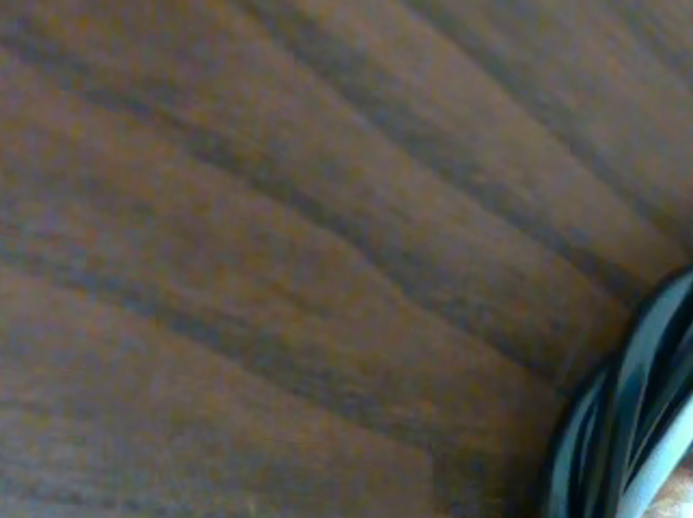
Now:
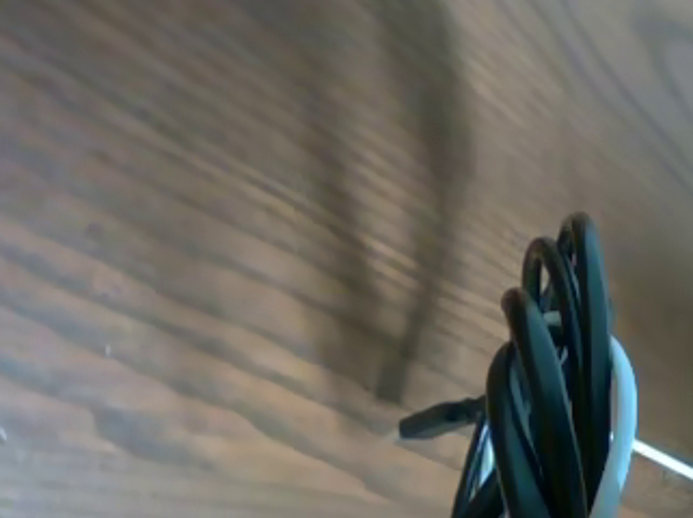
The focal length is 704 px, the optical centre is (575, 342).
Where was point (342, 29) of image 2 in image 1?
out of view
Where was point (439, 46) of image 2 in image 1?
out of view
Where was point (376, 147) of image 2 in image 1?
out of view
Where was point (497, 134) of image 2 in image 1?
out of view
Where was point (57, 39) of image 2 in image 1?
out of view
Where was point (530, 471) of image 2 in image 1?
on the gripper
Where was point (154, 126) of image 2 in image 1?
out of view
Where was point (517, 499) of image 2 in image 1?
on the gripper
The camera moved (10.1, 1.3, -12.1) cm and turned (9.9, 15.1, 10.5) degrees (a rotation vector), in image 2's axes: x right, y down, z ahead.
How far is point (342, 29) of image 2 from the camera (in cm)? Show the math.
In image 1: out of view, so can't triangulate
Depth by eye ~ 22.6 cm
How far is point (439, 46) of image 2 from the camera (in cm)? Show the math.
In image 1: out of view, so can't triangulate
Depth by eye ~ 25.5 cm
